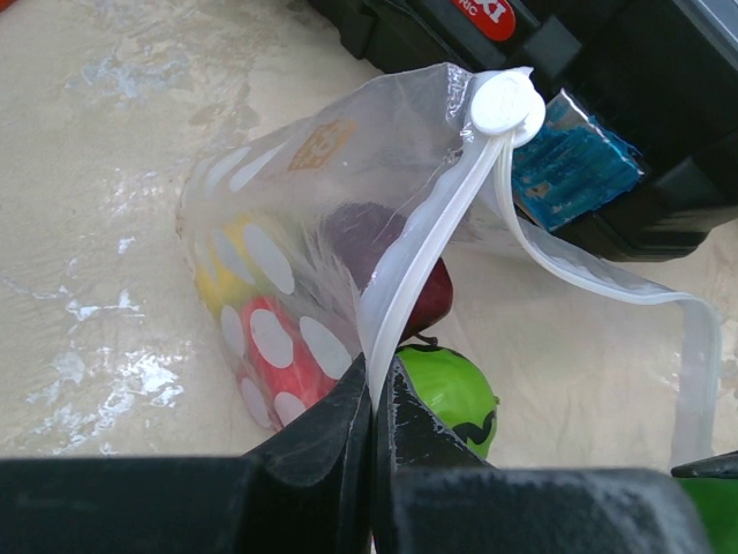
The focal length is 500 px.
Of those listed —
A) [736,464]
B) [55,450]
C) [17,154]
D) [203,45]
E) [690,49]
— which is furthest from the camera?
[203,45]

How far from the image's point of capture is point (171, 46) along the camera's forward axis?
371 mm

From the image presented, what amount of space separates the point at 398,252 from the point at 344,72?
1.037 feet

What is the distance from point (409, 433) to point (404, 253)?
4.8 cm

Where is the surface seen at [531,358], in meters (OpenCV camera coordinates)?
(0.129, 0.064, 0.385)

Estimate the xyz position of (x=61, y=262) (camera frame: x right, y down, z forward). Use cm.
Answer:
(-19.4, -0.9, 32.9)

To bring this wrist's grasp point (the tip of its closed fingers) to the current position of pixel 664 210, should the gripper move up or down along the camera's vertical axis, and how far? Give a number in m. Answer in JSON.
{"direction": "up", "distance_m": 0.062}

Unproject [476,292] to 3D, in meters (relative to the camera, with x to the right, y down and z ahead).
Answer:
(0.085, 0.012, 0.386)

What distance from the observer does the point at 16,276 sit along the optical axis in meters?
0.32

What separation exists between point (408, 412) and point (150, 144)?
0.33 meters

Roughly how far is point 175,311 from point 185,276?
0.078 ft

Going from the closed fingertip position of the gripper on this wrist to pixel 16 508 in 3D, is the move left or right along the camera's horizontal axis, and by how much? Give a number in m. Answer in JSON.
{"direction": "left", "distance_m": 0.026}

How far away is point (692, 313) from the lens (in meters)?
0.43

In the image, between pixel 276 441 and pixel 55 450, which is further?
pixel 55 450

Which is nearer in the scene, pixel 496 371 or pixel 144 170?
pixel 144 170

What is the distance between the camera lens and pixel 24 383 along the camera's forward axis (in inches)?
12.27

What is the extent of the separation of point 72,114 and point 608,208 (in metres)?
0.35

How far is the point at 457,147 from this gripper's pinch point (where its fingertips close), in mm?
65

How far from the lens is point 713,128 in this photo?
230 mm

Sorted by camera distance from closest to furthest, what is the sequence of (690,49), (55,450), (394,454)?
(394,454)
(690,49)
(55,450)

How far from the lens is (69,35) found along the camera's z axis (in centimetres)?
35.7

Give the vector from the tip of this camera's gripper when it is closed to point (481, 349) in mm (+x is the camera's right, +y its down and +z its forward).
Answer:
(83, 30, 230)

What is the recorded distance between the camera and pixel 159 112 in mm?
360

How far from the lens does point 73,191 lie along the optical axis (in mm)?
338

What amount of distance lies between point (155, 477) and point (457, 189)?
0.313 ft

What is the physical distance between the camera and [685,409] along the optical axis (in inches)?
16.07

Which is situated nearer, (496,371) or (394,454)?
(394,454)
